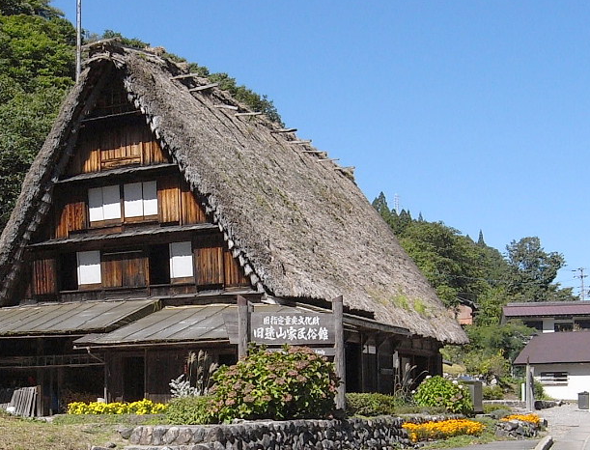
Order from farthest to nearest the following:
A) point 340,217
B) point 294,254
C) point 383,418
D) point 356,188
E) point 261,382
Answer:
point 356,188, point 340,217, point 294,254, point 383,418, point 261,382

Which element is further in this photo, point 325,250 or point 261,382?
point 325,250

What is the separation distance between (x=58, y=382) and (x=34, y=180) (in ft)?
20.6

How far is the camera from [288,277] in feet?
80.7

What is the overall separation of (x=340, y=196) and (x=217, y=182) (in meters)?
12.4

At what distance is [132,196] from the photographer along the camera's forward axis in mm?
27946

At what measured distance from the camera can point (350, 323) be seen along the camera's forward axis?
2453cm

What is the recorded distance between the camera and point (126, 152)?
91.6ft

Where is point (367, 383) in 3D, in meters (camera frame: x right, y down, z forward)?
(2.27, 4.99, 28.61)

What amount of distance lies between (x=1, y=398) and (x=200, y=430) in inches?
561

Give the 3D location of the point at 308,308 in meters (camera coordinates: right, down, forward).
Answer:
(0.36, 2.25, 24.52)

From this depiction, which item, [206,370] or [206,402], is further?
[206,370]

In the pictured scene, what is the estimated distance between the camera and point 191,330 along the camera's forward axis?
22943mm

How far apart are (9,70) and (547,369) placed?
144ft

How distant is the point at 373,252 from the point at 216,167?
9955mm

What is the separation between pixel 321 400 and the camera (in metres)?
18.7

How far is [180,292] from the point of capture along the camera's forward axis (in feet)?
87.7

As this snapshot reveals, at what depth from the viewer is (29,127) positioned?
1579 inches

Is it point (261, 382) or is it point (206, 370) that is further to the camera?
point (206, 370)

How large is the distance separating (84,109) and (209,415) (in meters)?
14.5

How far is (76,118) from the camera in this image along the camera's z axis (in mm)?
28334

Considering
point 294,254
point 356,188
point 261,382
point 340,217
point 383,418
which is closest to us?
point 261,382

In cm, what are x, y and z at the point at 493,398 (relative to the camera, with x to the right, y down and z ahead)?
(1153, 1005, 5296)
